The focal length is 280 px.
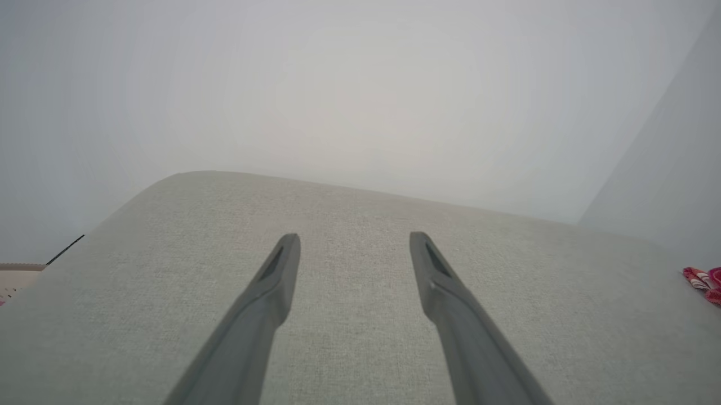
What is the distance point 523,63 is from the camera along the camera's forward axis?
1.853ft

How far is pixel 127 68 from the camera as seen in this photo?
0.535m

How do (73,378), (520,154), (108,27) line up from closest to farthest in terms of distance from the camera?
(73,378) < (108,27) < (520,154)

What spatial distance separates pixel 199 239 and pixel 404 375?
254 millimetres

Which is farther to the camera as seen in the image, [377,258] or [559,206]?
[559,206]

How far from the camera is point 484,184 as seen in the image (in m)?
0.704

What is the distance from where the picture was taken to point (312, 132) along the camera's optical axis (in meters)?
0.613

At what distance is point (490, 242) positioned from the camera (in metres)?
0.398

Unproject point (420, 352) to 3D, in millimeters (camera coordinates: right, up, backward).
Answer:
(54, -137, -238)

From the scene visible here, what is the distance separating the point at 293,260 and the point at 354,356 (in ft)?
0.560

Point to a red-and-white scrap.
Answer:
[701,278]

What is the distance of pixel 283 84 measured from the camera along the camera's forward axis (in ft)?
1.846

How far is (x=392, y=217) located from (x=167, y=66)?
532 millimetres

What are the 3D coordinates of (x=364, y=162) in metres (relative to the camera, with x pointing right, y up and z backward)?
(0.013, 0.075, -0.651)

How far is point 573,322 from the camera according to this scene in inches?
11.41

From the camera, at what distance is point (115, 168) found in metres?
0.644

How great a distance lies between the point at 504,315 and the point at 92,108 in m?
0.843

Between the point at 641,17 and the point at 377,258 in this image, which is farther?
the point at 641,17
